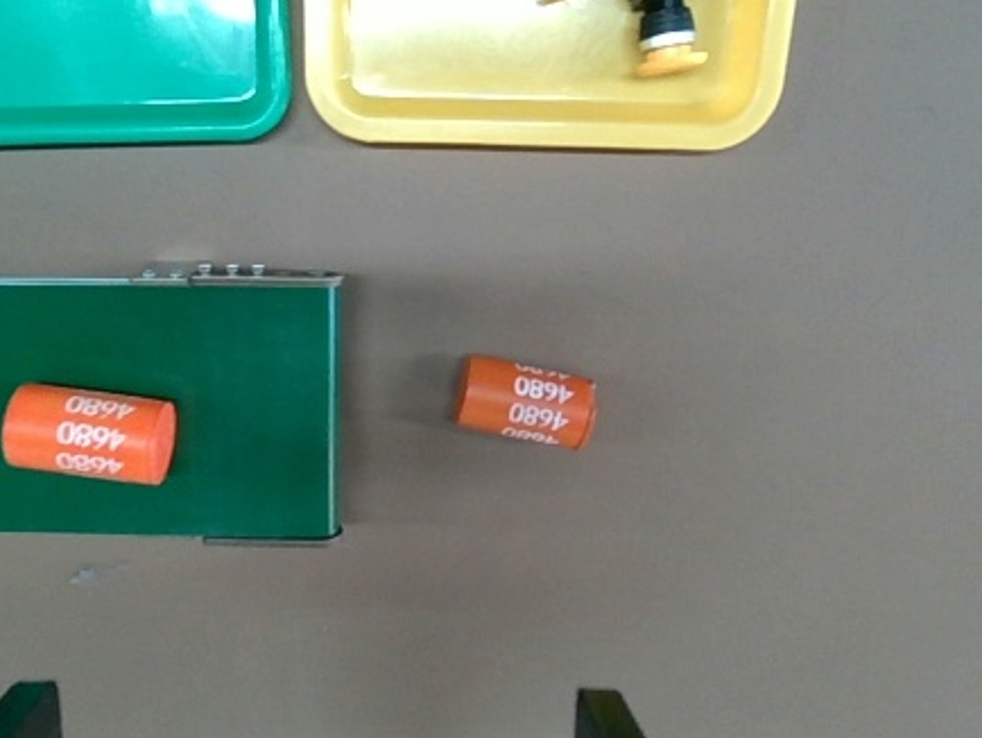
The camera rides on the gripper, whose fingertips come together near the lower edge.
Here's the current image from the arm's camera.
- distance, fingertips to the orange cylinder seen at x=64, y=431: 35 cm
